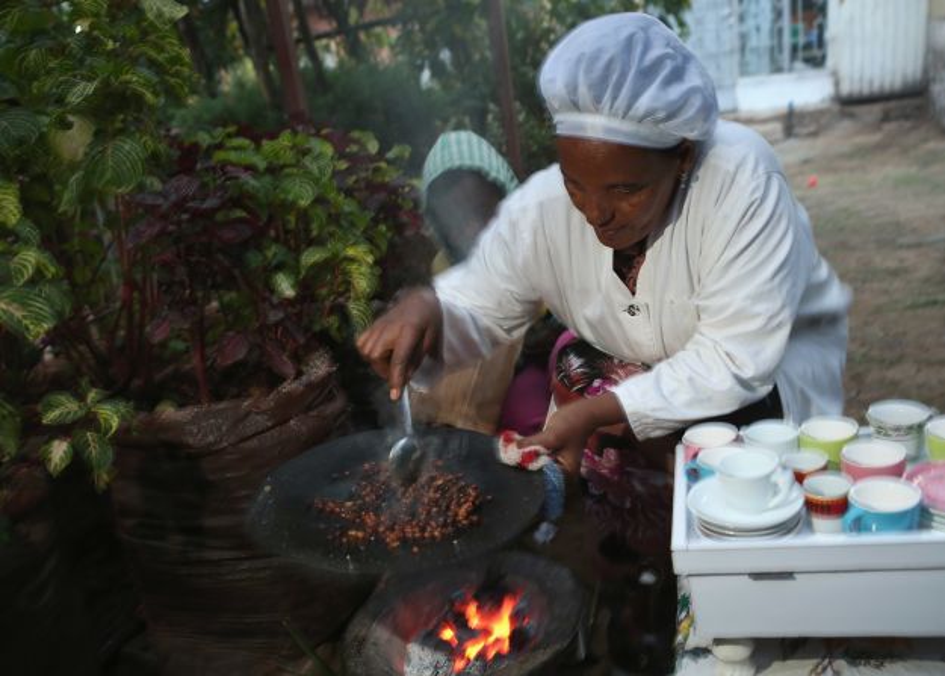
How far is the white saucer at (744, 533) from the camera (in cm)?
149.4
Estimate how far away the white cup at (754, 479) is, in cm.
152.6
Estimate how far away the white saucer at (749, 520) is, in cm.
151.4
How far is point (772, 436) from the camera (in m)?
1.784
